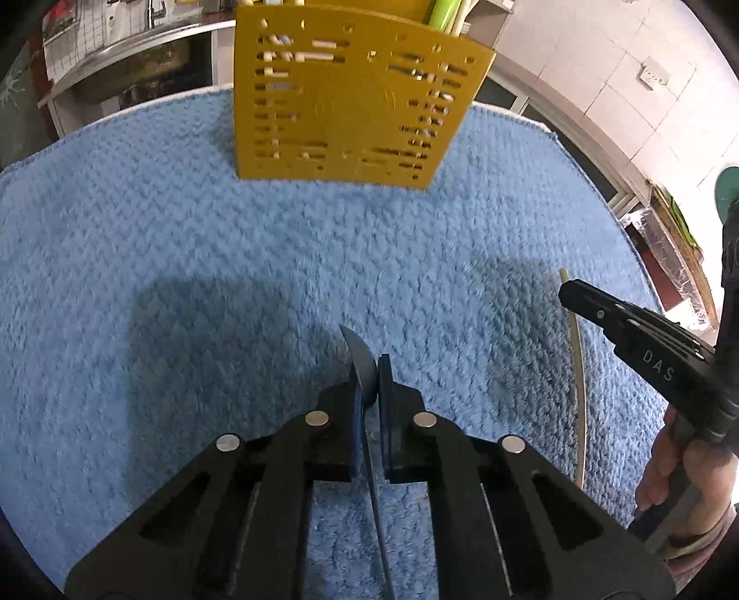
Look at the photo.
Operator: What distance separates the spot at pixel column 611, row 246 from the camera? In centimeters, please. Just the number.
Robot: 30.2
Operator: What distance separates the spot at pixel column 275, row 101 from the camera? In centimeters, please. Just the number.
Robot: 13.6
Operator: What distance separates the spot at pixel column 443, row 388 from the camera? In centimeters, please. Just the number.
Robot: 15.2
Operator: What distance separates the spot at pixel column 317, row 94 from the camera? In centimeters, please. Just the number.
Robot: 13.8
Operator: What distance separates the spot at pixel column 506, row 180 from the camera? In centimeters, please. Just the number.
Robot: 27.5
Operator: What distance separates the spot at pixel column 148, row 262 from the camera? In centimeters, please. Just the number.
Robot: 13.8
